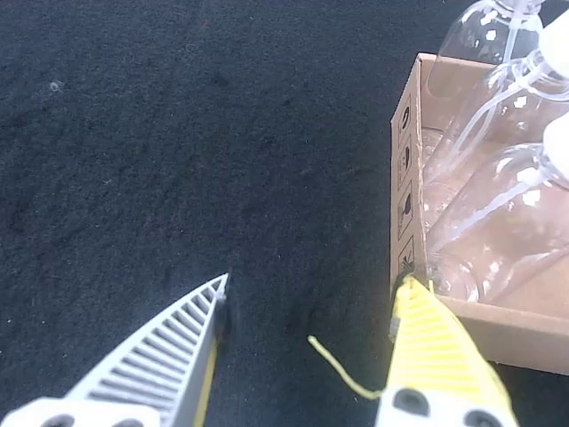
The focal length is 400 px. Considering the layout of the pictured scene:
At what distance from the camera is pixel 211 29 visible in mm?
324

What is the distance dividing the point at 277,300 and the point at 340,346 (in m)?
0.037

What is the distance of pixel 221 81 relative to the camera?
290 mm

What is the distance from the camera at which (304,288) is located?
0.677 ft

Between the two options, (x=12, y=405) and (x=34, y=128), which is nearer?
(x=12, y=405)

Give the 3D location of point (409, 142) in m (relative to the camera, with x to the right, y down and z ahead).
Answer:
(0.067, -0.037, 0.212)

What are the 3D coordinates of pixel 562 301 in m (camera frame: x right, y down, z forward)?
(0.133, 0.042, 0.191)

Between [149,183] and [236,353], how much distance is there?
4.45 inches

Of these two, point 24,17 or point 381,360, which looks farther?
point 24,17

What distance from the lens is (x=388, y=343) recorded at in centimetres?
19.2

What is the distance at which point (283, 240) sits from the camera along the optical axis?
221 millimetres

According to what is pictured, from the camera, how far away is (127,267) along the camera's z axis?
20.9 cm

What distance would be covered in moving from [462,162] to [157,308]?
0.185 metres

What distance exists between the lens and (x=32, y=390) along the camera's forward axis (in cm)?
17.6

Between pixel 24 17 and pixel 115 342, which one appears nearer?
pixel 115 342

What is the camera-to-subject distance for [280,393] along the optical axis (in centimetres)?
17.9

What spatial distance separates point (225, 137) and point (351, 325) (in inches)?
5.56

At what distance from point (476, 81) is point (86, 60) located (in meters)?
0.268

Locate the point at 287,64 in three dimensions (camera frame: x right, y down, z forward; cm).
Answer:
(0.4, -11.2, 30.4)

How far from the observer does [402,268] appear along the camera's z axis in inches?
6.84

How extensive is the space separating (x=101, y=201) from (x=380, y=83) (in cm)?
20.6
